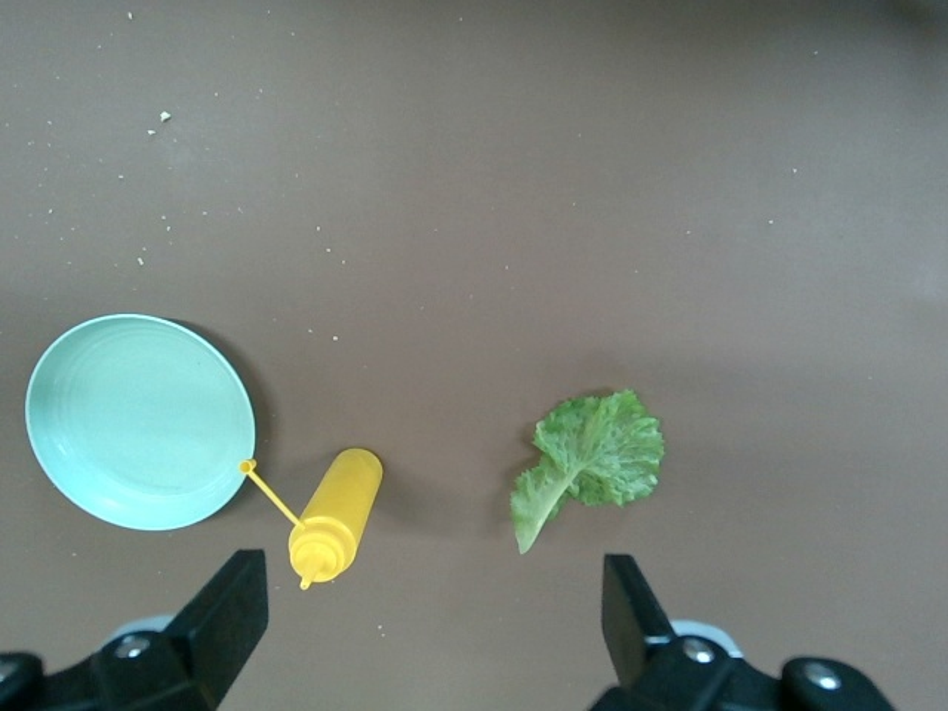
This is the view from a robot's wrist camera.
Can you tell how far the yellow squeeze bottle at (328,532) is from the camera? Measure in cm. roughly 38.9 cm
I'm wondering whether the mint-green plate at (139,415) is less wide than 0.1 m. no
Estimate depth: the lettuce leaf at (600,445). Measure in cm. roughly 51.6 cm
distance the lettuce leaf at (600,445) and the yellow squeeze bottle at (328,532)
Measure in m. roughly 0.250 m
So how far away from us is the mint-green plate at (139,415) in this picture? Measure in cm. roughly 51.6 cm
